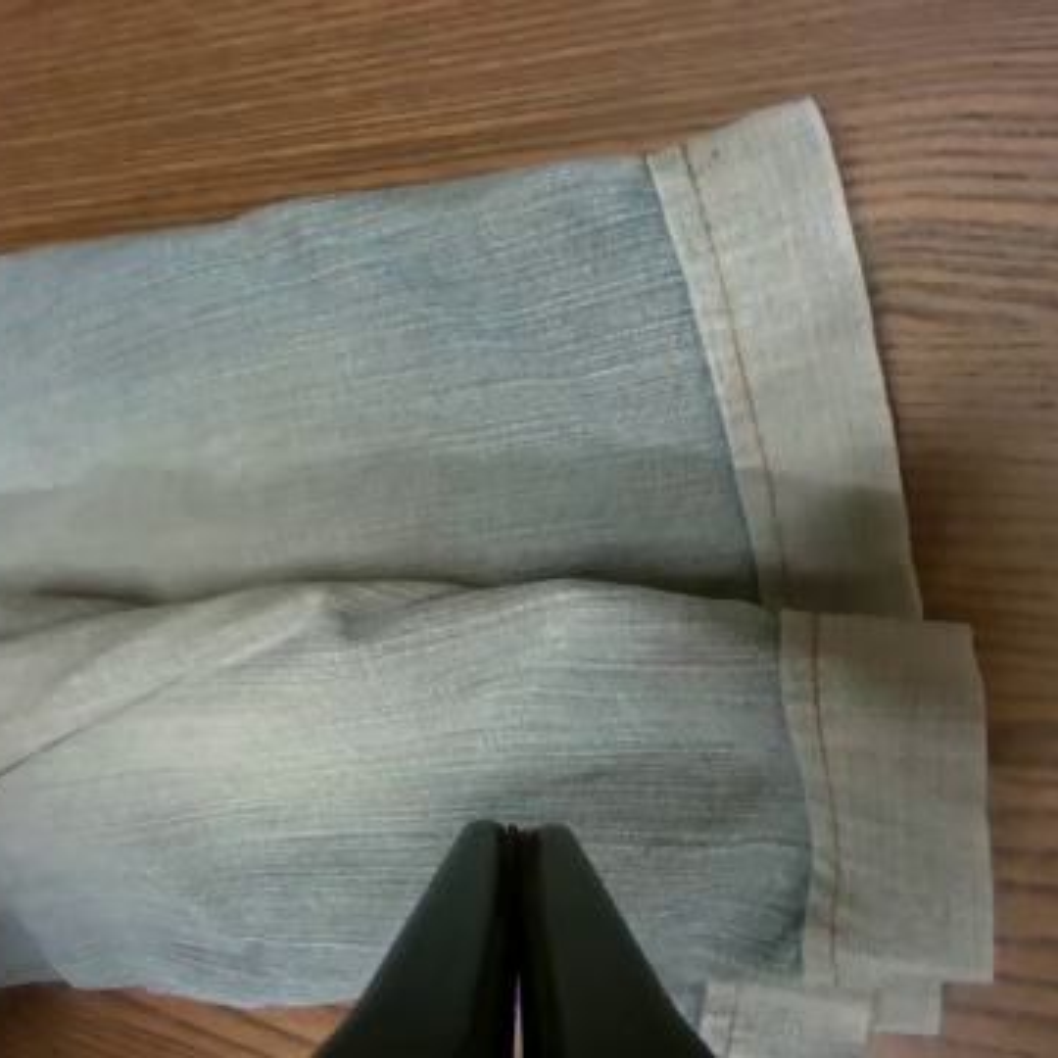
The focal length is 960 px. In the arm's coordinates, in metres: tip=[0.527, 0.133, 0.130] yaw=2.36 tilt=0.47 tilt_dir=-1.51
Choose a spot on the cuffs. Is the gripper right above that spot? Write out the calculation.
Cuffs: at (833, 559)
Spot straight below the gripper: (714, 620)
Error right in the picture ~ 0.023 m
Error up in the picture ~ 0.013 m
Picture right, in the arm's axes = (cos(yaw), sin(yaw)) = (cos(2.36), sin(2.36)) = (-0.710, 0.704)
Picture up, in the arm's axes = (-sin(yaw), cos(yaw)) = (-0.704, -0.710)
Move = error right * picture right + error up * picture up = 0.023 * (-0.710, 0.704) + 0.013 * (-0.704, -0.710) = (-0.025, 0.007) m
Target = tip + move = (0.527, 0.133) + (-0.025, 0.007) = (0.502, 0.140) m
Distance to move = sqrt((-0.025)**2 + 0.007**2) = 0.026 m
Lined up (within 0.02 m)? 0.026 >= 0.02, so no
